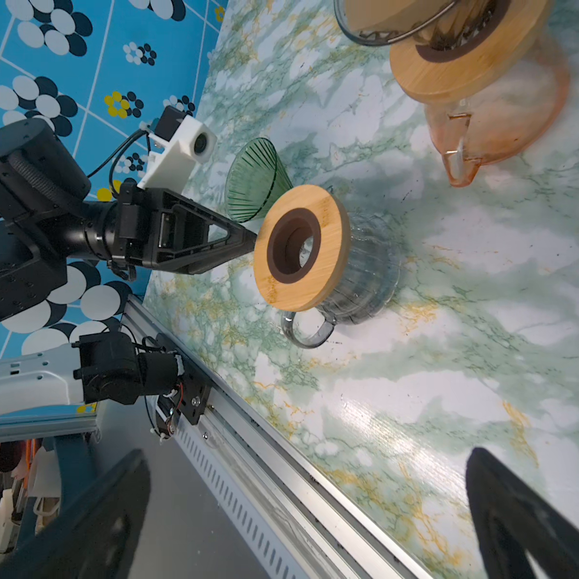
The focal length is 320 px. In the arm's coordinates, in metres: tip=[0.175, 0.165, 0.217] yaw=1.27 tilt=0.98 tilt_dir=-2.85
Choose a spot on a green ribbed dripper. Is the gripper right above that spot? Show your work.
Green ribbed dripper: at (258, 179)
Where the gripper would land: (478, 414)
Gap right in the image ≈ -0.198 m
Gap up in the image ≈ 0.250 m
Image right, in the arm's axes = (cos(yaw), sin(yaw)) = (cos(1.27), sin(1.27)) = (0.296, 0.955)
Image up, in the arm's axes = (-sin(yaw), cos(yaw)) = (-0.955, 0.296)
Move = gap right * image right + gap up * image up = -0.198 * (0.296, 0.955) + 0.250 * (-0.955, 0.296) = (-0.297, -0.115) m
Target = tip + move = (0.175, 0.165) + (-0.297, -0.115) = (-0.122, 0.050) m
Distance to move = sqrt((-0.297)^2 + (-0.115)^2) = 0.318 m
Lined up (within 0.02 m)? 0.318 >= 0.02, so no
